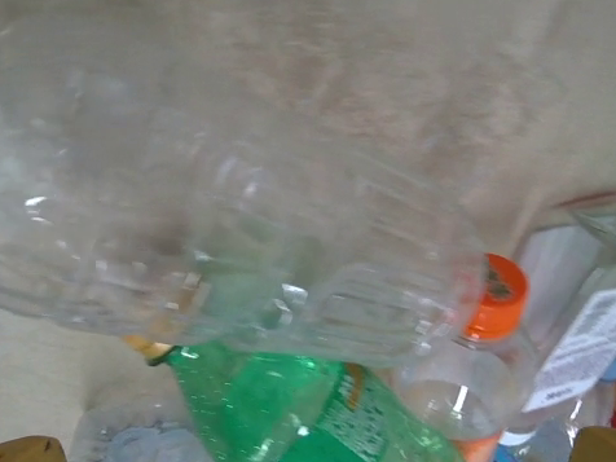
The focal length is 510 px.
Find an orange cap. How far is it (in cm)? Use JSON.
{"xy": [498, 315], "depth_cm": 18.1}
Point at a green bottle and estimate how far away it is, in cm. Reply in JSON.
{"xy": [308, 431], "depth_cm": 15.9}
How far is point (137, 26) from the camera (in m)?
0.12
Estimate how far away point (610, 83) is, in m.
0.18
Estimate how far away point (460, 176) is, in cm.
18.8
